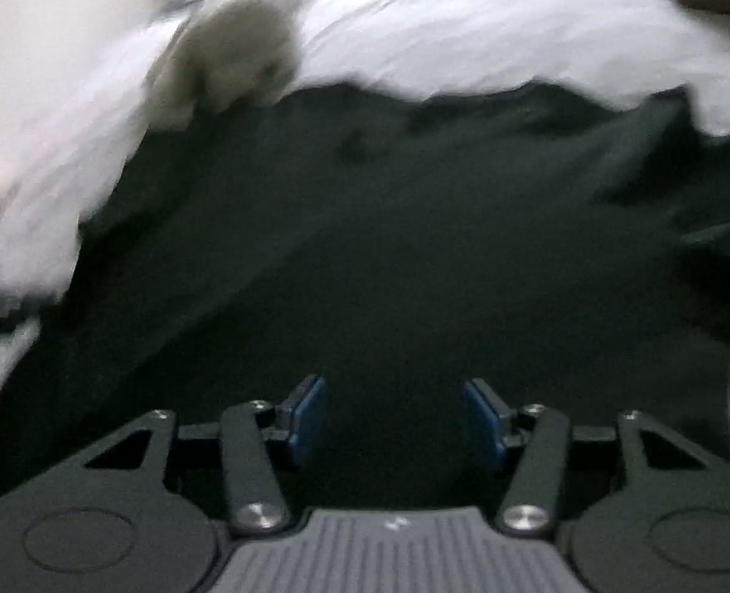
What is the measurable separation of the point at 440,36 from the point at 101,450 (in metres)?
0.525

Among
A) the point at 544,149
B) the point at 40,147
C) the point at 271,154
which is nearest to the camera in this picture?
the point at 544,149

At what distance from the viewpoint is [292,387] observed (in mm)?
205

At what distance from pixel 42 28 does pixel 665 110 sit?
6.718 ft

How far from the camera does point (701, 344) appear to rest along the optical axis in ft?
0.534

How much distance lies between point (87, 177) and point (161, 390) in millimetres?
356

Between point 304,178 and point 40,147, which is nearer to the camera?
point 304,178

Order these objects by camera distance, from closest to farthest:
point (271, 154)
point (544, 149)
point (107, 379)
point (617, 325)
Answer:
point (617, 325) → point (107, 379) → point (544, 149) → point (271, 154)

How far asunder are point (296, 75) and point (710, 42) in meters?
0.501

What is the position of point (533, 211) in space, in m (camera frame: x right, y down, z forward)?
(0.094, -0.047, 0.240)

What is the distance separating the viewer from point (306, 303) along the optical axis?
9.31 inches

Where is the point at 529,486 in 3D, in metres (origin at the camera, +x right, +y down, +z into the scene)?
(0.026, 0.031, 0.066)

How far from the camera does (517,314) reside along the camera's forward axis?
0.201 m

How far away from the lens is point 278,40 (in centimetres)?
44.9

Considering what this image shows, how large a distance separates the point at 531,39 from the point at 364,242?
34.5 cm

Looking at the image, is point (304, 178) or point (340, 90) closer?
point (304, 178)

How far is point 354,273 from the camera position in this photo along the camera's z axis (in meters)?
0.243

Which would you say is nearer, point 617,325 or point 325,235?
point 617,325

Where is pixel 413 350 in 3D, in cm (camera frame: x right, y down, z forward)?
(2.2, 2.4, 20.3)

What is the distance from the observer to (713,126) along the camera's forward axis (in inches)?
10.21

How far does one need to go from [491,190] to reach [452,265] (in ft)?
0.211

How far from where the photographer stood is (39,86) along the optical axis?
4.345 feet

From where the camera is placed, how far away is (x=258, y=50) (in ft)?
1.458
